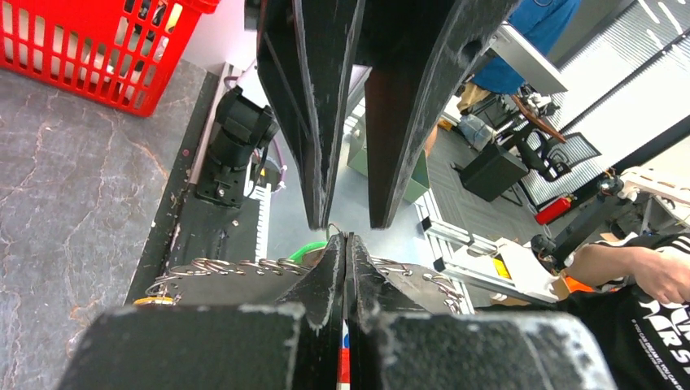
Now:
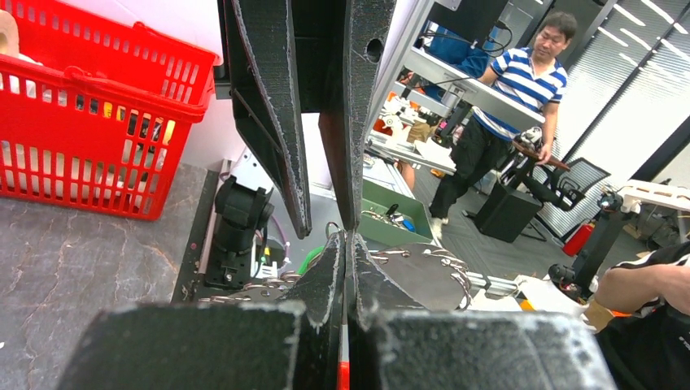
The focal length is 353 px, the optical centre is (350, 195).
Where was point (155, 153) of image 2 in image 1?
[154, 41]
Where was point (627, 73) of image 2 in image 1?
[649, 54]
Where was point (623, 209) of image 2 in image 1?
[620, 194]
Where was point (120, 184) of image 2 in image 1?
[109, 69]
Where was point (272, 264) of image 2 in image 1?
[266, 186]
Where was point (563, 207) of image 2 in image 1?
[547, 177]
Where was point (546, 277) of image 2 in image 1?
[527, 244]
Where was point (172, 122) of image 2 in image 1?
[178, 6]
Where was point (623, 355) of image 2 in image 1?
hidden
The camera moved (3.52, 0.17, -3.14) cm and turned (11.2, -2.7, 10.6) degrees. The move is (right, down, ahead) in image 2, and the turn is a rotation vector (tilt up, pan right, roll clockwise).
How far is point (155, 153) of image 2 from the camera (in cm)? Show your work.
In image 1: (154, 41)
Lens distortion: small
With the camera's turn undone = (154, 41) rotated by (-11.2, 2.7, -10.6) degrees = (168, 153)
Parallax in x = 168 - 155 = 13 px
Pixels from centre = 168 - 350 = -182 px
Depth = (focal length × move right - pixels from centre × move ahead) / parallax = (353 × 3.52 - (-182) × (-3.14)) / 13 = (1242.56 - 571.48) / 13 = 671.08 / 13 = 51.6 cm
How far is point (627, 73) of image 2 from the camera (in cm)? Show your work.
In image 1: (649, 54)
Lens distortion: small
With the camera's turn undone = (649, 54) rotated by (-11.2, 2.7, -10.6) degrees = (632, 74)
Parallax in x = 632 - 627 = 5 px, too small to triangulate
Depth by eye ≈ 383.6 cm
